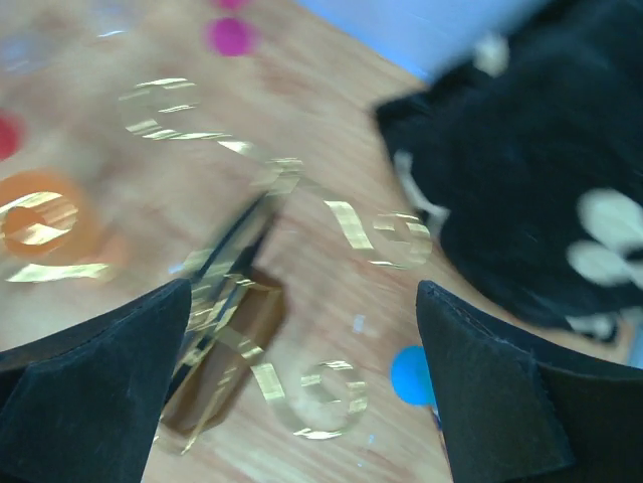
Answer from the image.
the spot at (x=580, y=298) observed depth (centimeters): 40.6
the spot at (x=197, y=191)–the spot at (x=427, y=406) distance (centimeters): 42.7
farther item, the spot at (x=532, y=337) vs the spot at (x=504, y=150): spot at (x=504, y=150)
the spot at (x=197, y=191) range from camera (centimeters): 54.6
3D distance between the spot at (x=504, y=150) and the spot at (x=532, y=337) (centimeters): 33.6
